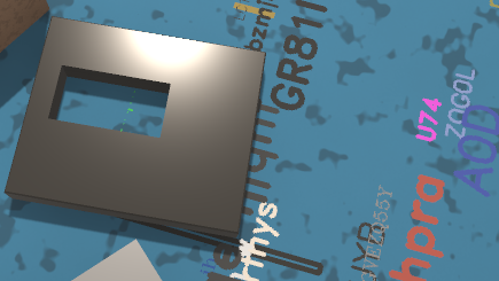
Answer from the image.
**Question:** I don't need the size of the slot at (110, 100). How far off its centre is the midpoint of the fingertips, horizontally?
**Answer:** 7.1 cm

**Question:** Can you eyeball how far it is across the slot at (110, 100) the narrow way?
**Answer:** 2.0 cm

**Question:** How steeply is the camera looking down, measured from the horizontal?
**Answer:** 72°

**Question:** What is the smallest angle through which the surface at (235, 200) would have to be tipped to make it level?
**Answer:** 1°

